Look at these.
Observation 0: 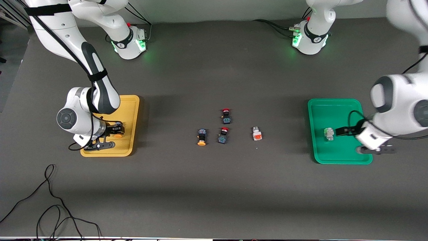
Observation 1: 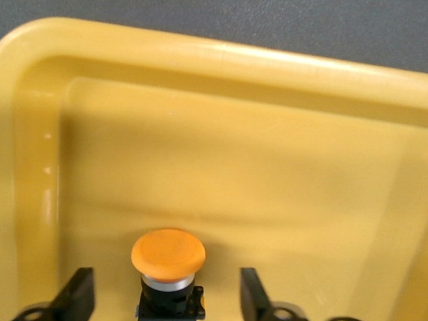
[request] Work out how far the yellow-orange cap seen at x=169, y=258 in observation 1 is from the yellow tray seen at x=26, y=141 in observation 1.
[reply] approx. 8.8cm
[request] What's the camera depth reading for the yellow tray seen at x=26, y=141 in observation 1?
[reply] approx. 14.3cm
